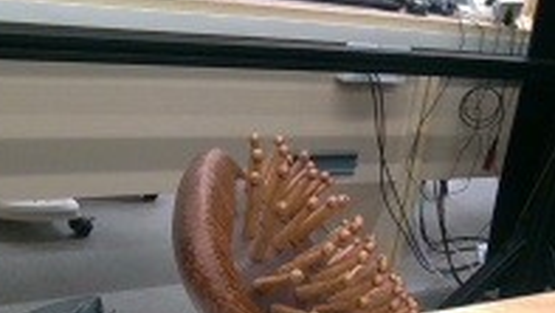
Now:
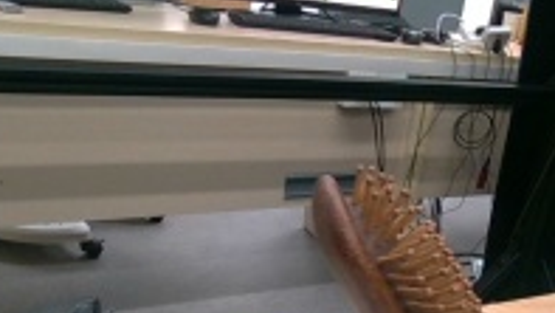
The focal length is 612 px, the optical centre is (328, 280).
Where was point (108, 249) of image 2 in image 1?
[98, 228]
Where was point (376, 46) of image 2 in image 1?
[377, 16]
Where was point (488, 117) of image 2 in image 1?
[497, 93]
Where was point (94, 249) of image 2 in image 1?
[83, 227]
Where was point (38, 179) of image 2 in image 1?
[14, 153]
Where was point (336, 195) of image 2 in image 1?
[206, 181]
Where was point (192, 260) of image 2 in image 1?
hidden
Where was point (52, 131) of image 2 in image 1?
[27, 102]
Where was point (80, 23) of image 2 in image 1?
out of view
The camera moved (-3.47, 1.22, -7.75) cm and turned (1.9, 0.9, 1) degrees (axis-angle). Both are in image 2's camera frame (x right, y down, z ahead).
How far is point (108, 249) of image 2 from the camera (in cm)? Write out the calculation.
In image 1: (98, 228)
Lens distortion: small
With the camera's turn undone = (98, 228) rotated by (-1.9, -0.9, -1) degrees = (87, 252)
Disparity in x = 87 - 108 = -21 px
Pixels from centre = 87 - 328 = -241 px
Depth = (focal length * move right - pixels from centre * move ahead) / disparity = (612 * (-3.47) - (-241) * (-7.75)) / (-21) = (-2123.64 - 1867.75) / (-21) = -3991.39 / (-21) = 190.1 cm
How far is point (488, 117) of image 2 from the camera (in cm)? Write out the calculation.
In image 1: (497, 93)
Lens distortion: small
With the camera's turn undone = (497, 93) rotated by (-1.9, -0.9, -1) degrees = (482, 113)
Disparity in x = 482 - 488 = -6 px, too small to triangulate
Depth by eye ≈ 171.4 cm
